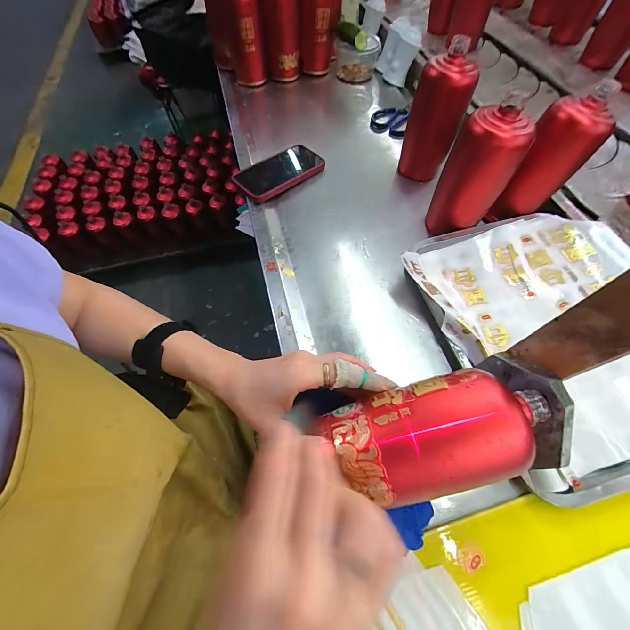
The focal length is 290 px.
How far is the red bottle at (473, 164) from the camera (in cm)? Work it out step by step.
Edge pixels: (522, 92), (436, 235)
Real size ≈ 22.8 cm
Size in pixels = √((522 − 436)² + (235 − 92)²) = 167 px
Distance = focal length × real size ÷ size in pixels = 290 × 22.8 ÷ 167 = 39.6 cm
